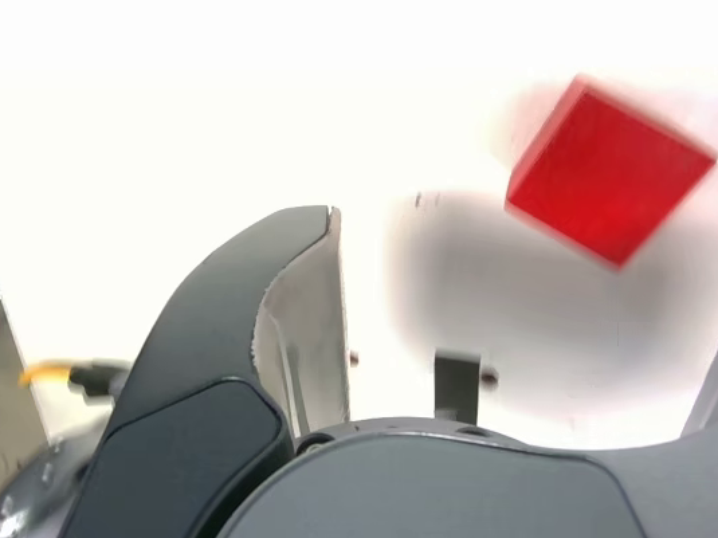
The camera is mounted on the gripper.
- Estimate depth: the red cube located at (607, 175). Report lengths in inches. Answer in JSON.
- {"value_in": 5.8}
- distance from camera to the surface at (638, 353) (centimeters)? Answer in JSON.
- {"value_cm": 21.2}
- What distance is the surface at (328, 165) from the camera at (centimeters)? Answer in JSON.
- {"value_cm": 21.9}
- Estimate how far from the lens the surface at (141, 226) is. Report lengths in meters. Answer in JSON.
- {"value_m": 0.262}
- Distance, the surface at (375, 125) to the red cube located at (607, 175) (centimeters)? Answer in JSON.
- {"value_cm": 9.2}
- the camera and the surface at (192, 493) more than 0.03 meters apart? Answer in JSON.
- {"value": true}
